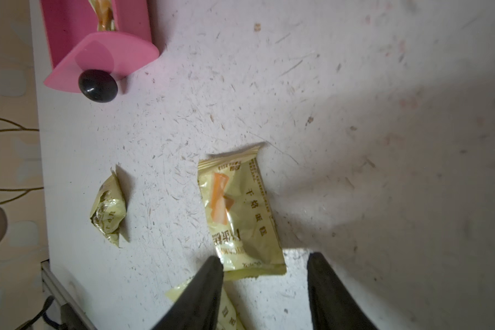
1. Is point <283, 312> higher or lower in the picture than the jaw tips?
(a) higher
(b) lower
b
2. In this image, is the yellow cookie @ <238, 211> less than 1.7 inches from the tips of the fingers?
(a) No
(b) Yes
b
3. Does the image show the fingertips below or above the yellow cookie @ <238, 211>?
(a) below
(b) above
a
